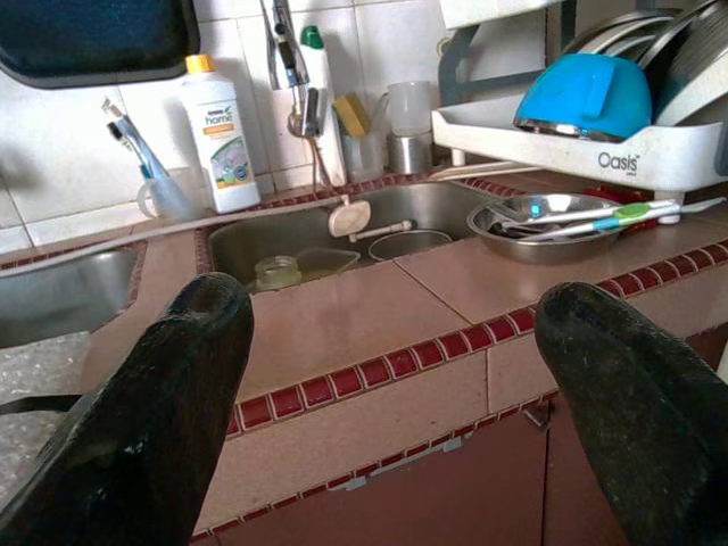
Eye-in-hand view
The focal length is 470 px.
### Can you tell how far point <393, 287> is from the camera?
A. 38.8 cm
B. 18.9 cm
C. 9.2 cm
A.

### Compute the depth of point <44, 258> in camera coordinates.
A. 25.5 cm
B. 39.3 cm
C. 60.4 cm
C.

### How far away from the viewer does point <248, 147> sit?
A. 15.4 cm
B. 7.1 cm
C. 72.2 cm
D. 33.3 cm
C.

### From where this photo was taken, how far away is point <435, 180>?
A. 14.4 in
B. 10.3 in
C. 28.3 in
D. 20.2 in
C.

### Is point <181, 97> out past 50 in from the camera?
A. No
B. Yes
A.

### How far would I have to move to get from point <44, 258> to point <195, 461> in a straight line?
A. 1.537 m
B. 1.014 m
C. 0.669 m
C.

